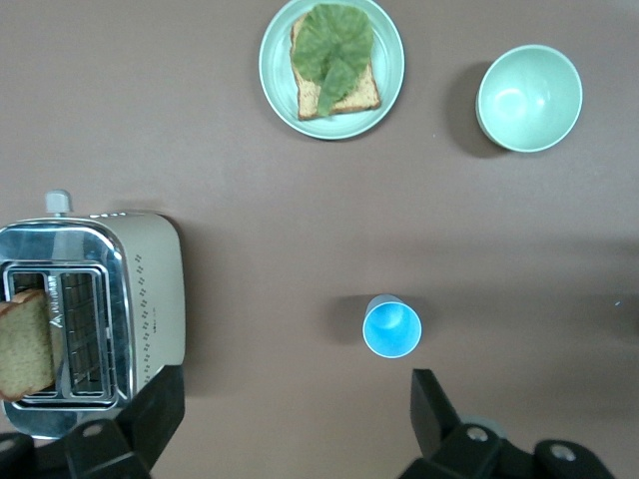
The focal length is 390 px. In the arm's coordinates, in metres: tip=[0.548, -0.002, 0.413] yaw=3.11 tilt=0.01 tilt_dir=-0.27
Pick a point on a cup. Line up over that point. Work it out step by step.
Cup: at (391, 329)
Where the gripper would land: (320, 261)
Error right in the image ≈ 0.106 m
Error up in the image ≈ -0.106 m
Image right, in the arm's axes = (cos(yaw), sin(yaw)) = (cos(3.11), sin(3.11)) = (-1.000, 0.032)
Image up, in the arm's axes = (-sin(yaw), cos(yaw)) = (-0.032, -1.000)
Move = error right × image right + error up × image up = 0.106 × (-1.000, 0.032) + (-0.106) × (-0.032, -1.000) = (-0.103, 0.109) m
Goal = tip + move = (0.548, -0.002) + (-0.103, 0.109) = (0.445, 0.107) m
Length of the move = √((-0.103)² + 0.109²) = 0.150 m
Lined up already (within 0.02 m)? 0.150 ≥ 0.02, so no
